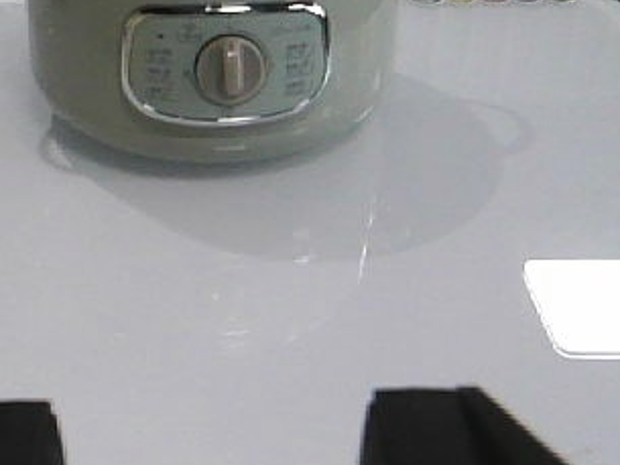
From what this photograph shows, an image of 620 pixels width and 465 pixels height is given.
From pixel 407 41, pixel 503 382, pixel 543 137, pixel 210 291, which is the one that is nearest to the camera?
pixel 503 382

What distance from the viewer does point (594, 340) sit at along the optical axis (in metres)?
0.525

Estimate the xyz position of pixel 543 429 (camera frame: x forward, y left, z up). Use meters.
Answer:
(0.472, -0.103, -0.088)

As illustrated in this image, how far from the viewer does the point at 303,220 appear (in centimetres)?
59.2

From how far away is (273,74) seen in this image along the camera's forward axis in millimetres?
568

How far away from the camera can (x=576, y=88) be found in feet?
2.461

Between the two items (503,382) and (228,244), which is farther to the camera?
(228,244)

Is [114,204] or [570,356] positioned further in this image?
[114,204]

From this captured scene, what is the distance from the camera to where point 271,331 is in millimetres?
505

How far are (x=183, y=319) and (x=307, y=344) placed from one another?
0.210 feet

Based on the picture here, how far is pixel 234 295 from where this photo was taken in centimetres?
52.8

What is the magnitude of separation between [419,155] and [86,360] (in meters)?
0.279

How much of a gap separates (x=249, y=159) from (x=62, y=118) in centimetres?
12.5

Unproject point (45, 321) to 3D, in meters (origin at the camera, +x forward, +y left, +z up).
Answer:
(0.500, 0.134, -0.046)

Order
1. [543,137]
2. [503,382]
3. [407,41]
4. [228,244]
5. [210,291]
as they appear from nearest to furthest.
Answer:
[503,382] → [210,291] → [228,244] → [543,137] → [407,41]

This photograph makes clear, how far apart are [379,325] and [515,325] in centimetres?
6.9

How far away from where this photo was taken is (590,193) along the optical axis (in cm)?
63.5

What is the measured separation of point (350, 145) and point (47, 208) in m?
0.206

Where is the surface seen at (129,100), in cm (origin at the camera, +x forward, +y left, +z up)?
(57.3, 10.5, 7.7)

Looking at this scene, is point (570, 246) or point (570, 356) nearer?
point (570, 356)

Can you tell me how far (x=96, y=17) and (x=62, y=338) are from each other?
18.9 centimetres

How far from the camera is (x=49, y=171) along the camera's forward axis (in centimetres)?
61.9

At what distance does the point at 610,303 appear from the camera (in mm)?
551
